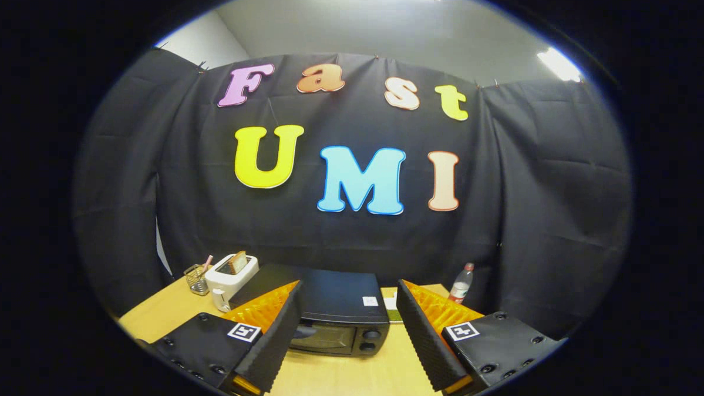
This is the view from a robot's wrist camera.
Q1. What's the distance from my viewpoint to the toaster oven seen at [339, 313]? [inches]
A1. 11.4 inches.

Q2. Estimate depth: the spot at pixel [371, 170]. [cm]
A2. 74.3 centimetres.

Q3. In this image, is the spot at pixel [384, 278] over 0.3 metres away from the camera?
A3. Yes.

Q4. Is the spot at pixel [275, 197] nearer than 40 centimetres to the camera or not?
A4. No.

